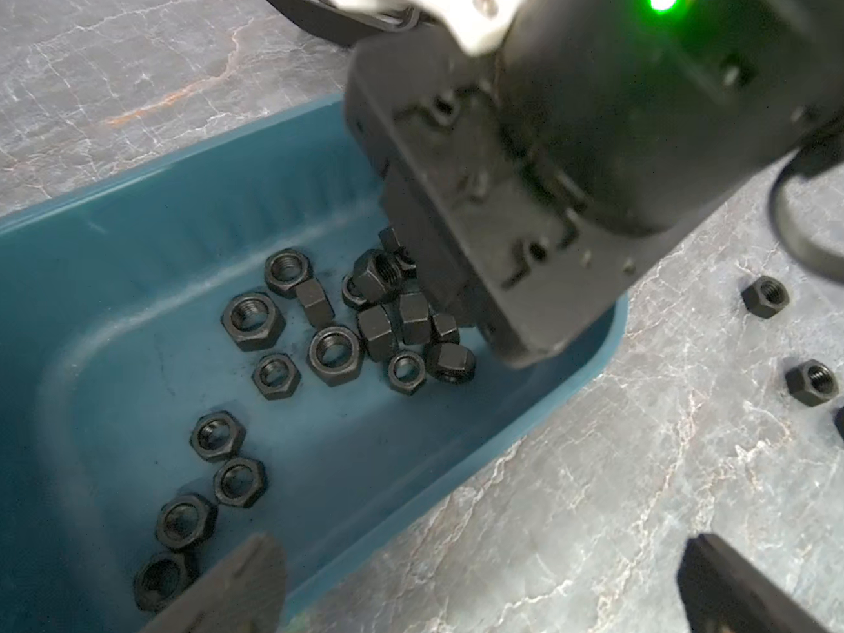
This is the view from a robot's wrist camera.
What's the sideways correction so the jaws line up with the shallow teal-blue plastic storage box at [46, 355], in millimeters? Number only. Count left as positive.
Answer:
+185
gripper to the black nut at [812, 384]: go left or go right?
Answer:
right
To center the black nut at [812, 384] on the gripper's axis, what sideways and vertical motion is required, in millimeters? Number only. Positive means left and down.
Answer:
[-190, +58]
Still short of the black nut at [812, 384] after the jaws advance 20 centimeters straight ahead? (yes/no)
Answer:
no
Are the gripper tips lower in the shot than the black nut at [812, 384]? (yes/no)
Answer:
yes
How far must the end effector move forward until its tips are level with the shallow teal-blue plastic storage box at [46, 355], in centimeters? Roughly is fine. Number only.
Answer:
10
